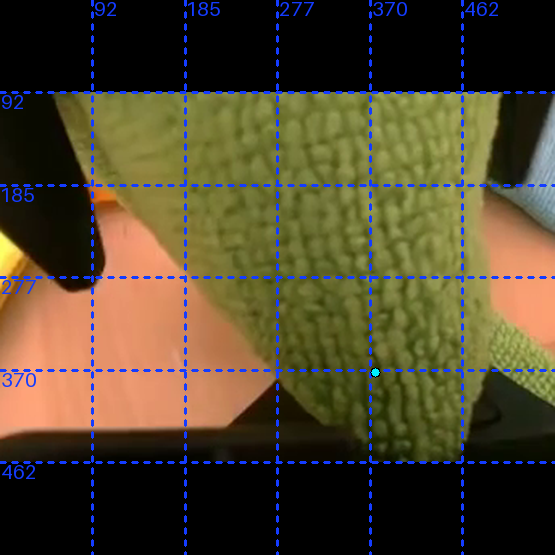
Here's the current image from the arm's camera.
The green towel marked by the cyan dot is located 5 centimetres from the end effector's fingertips.
